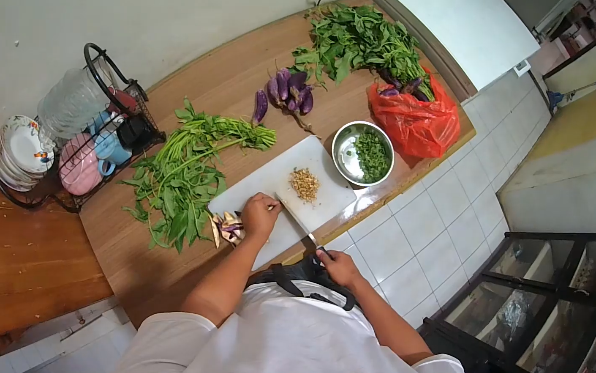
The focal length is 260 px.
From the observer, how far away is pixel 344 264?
1.963 feet

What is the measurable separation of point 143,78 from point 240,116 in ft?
1.273

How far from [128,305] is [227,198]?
1.621 feet

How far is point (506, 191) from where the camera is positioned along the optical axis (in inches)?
62.02

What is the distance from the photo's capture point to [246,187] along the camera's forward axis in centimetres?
71.2

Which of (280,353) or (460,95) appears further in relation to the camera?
(460,95)

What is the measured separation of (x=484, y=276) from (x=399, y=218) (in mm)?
835

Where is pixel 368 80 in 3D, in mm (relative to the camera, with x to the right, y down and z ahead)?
(238, -352, 794)

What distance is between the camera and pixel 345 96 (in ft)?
2.545

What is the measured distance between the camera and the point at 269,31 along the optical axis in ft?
2.651

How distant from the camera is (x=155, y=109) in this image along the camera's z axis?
720mm

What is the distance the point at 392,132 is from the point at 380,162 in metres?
0.107

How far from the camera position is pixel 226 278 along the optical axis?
1.450ft

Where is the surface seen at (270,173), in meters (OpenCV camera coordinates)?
(-0.076, -0.037, 0.723)

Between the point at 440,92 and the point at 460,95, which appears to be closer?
the point at 440,92

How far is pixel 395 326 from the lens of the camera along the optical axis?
1.408 feet

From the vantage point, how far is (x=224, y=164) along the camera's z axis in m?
0.718

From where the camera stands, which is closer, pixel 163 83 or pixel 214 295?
pixel 214 295

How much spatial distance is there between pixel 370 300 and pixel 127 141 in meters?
0.739

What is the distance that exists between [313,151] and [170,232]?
472 millimetres

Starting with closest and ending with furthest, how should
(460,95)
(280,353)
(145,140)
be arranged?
(280,353) → (145,140) → (460,95)

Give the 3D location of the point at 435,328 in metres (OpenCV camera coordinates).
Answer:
(0.889, 0.859, 1.282)

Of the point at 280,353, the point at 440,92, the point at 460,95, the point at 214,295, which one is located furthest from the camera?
the point at 460,95
